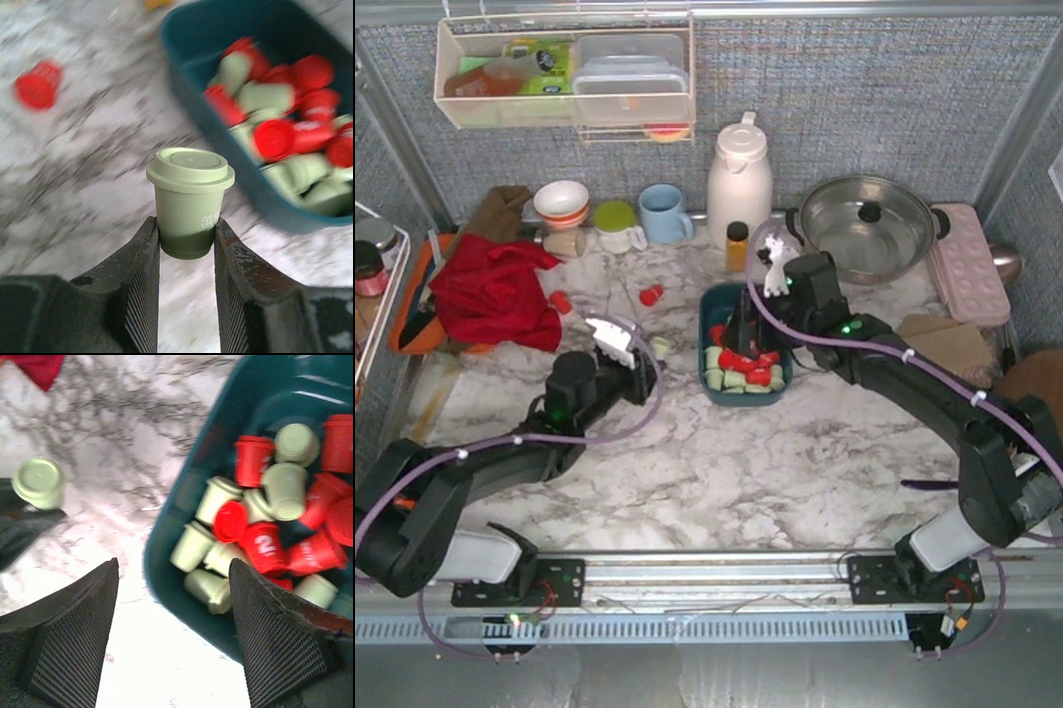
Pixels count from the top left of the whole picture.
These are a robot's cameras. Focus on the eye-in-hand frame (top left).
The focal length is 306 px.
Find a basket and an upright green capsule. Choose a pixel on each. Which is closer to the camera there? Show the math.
Basket: pixel (310, 223), depth ~ 21.5 cm
Upright green capsule: pixel (189, 203), depth ~ 11.7 cm
Compare the depths: 11.7 < 21.5
Closer to the camera: upright green capsule
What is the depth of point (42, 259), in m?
0.234
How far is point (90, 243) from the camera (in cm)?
24.4
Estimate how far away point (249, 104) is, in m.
0.290
